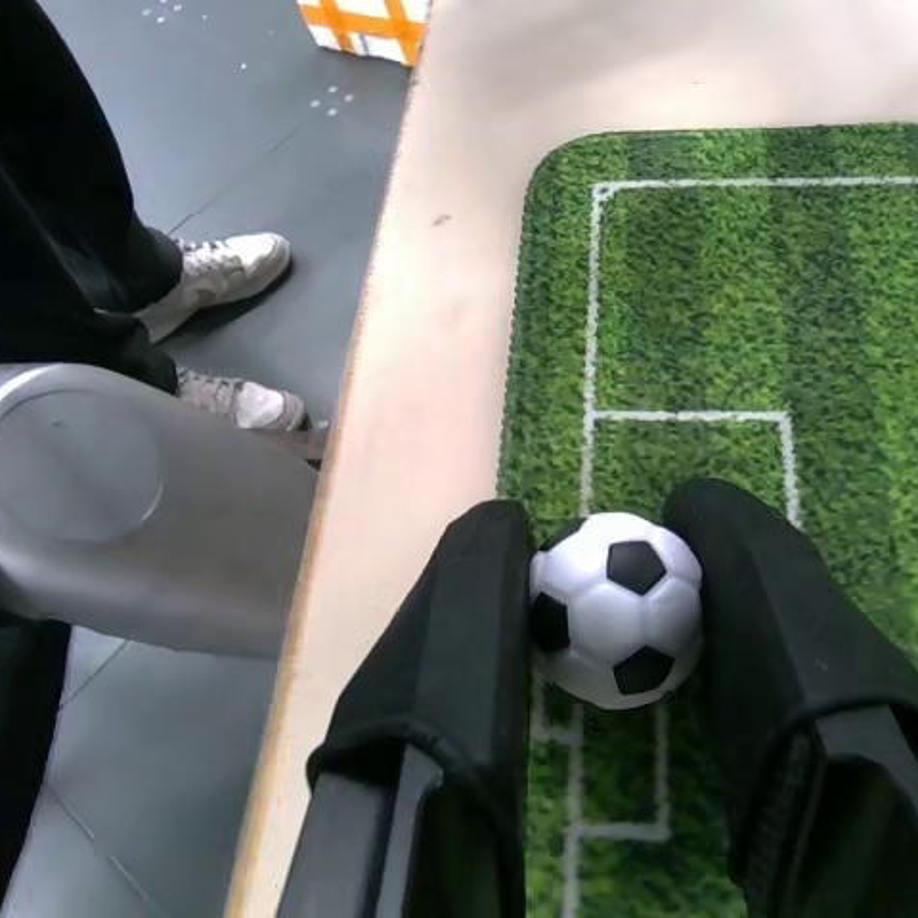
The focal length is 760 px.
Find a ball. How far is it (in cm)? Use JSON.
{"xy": [618, 607], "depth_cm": 7.8}
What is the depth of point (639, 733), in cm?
9.7
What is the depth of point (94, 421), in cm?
27.3
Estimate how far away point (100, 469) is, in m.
0.273
